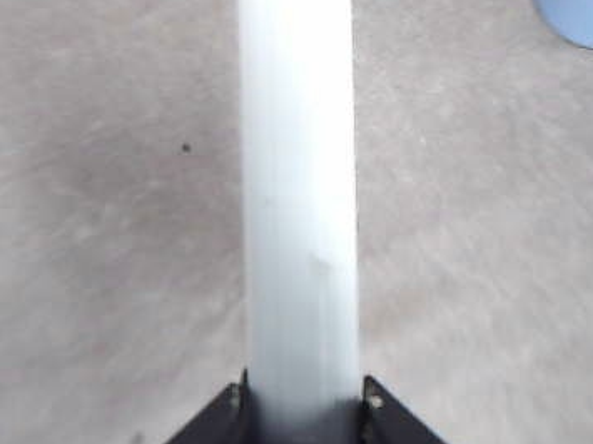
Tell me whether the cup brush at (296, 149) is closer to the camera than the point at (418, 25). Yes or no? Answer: Yes
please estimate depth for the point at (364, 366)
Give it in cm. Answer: Close to 29.7 centimetres.
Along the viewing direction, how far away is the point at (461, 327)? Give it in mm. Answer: 307 millimetres or so.
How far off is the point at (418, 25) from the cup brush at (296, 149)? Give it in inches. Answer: About 10.0 inches, straight-line.
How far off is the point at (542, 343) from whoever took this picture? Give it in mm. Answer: It's about 308 millimetres away.
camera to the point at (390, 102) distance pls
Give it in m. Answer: Looks like 0.337 metres.
